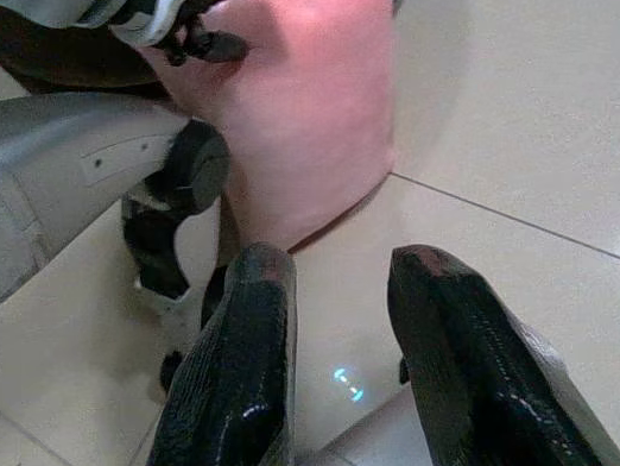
Quick one: the pillow at <314, 75> nearer the lens than pixel <606, 321>? Yes or no?
Yes.

Distance of pixel <460, 304> relative to the pillow at <314, 75>, in inches? Tell me briefly.
Best guess: 16.2 inches.

How much distance lies between pixel <296, 134> and pixel <554, 240>, point to point, in inches? Tell me briefly.
About 15.1 inches apart.

Which is closer: pixel <460, 304>, pixel <296, 134>? Answer in a sentence.
It looks like pixel <460, 304> is nearer.

Find out if pixel <512, 182> is farther than 10 inches from the camera
Yes or no?
Yes.

Taking 2 inches as the threshold, is pixel <505, 332> beyond it from the camera? Yes or no?
Yes.

Is distance camera to pixel <554, 240> smaller than 11 inches? Yes or no?
No.

what is distance of pixel <350, 0> to the camera
(Unit: inches) Answer in a sentence.
The depth is 17.3 inches.

